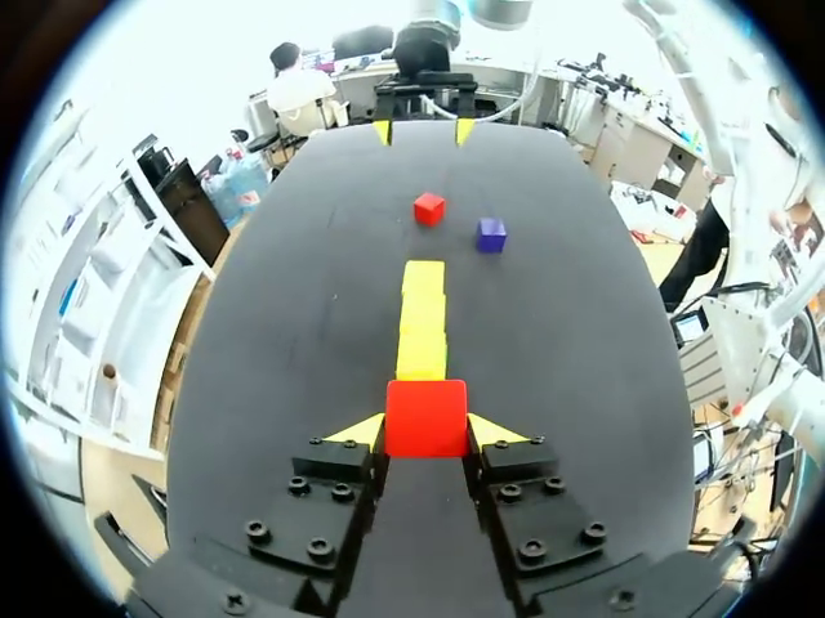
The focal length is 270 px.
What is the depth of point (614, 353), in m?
0.26
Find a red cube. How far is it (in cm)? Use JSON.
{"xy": [427, 416], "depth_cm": 9.8}
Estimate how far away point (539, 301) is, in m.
0.30
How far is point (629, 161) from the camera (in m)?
1.24
